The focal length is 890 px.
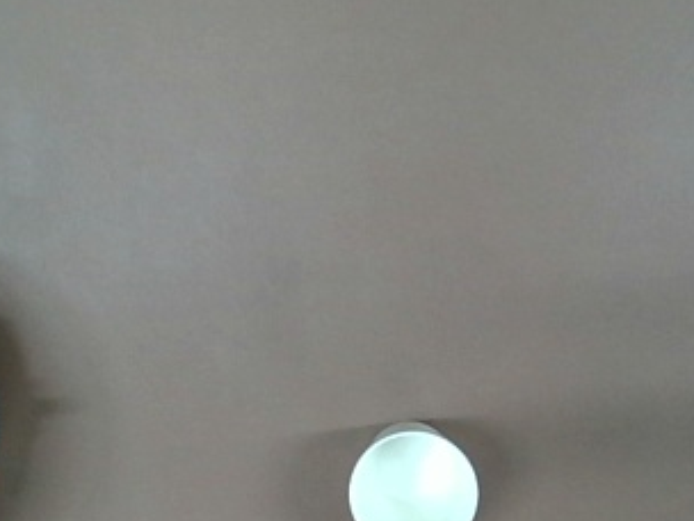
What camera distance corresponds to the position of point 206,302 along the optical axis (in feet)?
1.975

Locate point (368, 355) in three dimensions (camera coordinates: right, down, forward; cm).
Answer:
(1.5, 6.5, 60.0)

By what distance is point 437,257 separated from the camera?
59.9 cm

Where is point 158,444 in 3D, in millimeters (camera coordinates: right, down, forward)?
(-131, 128, 603)

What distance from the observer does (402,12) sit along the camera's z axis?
0.597 metres

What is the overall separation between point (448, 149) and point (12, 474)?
1.228ft

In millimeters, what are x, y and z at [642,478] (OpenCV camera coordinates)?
(203, 150, 596)

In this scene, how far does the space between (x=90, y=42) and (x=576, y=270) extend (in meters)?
0.357

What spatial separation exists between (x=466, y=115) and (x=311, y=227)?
12.6 centimetres

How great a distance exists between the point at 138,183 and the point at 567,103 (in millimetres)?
290

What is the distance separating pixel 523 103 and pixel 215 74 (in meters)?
0.204

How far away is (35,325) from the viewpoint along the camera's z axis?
0.605 metres

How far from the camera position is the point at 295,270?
1.970 ft

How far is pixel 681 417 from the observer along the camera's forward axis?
59.6 centimetres

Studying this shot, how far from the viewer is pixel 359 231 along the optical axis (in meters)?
0.599

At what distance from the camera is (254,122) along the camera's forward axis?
0.600m

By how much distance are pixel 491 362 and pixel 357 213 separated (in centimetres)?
13.5

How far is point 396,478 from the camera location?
522 mm
